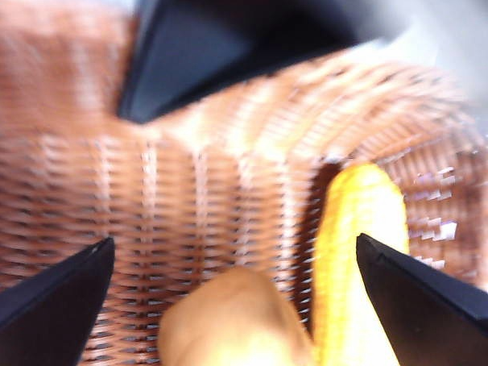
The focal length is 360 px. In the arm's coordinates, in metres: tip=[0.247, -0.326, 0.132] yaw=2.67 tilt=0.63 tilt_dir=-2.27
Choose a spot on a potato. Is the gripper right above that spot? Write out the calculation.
Potato: pixel (231, 322)
Going straight down, the gripper lands at: (217, 254)
Gap right in the image ≈ -0.003 m
Gap up in the image ≈ -0.025 m
Image right, in the arm's axes = (cos(yaw), sin(yaw)) = (cos(2.67), sin(2.67)) = (-0.891, 0.454)
Image up, in the arm's axes = (-sin(yaw), cos(yaw)) = (-0.454, -0.891)
Move = gap right × image right + gap up × image up = -0.003 × (-0.891, 0.454) + (-0.025) × (-0.454, -0.891) = (0.014, 0.021) m
Target = tip + move = (0.247, -0.326) + (0.014, 0.021) = (0.261, -0.305) m
Length of the move = √(0.014² + 0.021²) = 0.025 m
Lined up (within 0.02 m)? 0.025 ≥ 0.02, so no
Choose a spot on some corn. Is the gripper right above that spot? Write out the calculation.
Corn: pixel (360, 204)
Going straight down, the gripper lands at: (217, 254)
Gap right in the image ≈ 0.078 m
Gap up in the image ≈ 0.026 m
Image right, in the arm's axes = (cos(yaw), sin(yaw)) = (cos(2.67), sin(2.67)) = (-0.891, 0.454)
Image up, in the arm's axes = (-sin(yaw), cos(yaw)) = (-0.454, -0.891)
Move = gap right × image right + gap up × image up = 0.078 × (-0.891, 0.454) + 0.026 × (-0.454, -0.891) = (-0.081, 0.012) m
Target = tip + move = (0.247, -0.326) + (-0.081, 0.012) = (0.166, -0.314) m
Length of the move = √((-0.081)² + 0.012²) = 0.082 m
Lined up (within 0.02 m)? 0.082 ≥ 0.02, so no
